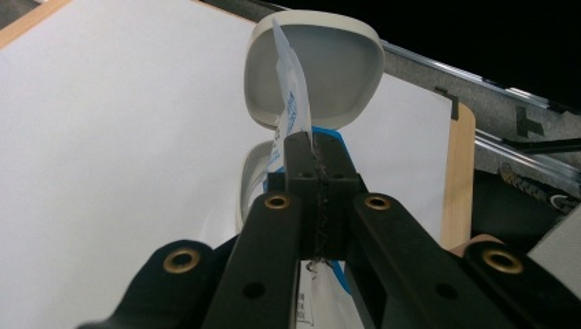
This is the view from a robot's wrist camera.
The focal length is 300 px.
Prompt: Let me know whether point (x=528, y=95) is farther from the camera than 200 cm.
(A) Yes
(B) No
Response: (B) No

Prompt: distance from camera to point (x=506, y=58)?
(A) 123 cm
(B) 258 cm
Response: (A) 123 cm

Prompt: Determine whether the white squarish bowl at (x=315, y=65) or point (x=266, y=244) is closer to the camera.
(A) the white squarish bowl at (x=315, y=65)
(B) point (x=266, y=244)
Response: (B) point (x=266, y=244)

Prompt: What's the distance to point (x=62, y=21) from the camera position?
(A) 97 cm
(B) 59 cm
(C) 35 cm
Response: (C) 35 cm

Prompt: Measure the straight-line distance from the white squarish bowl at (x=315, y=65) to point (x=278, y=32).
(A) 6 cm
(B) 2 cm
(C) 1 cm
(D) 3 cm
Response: (D) 3 cm

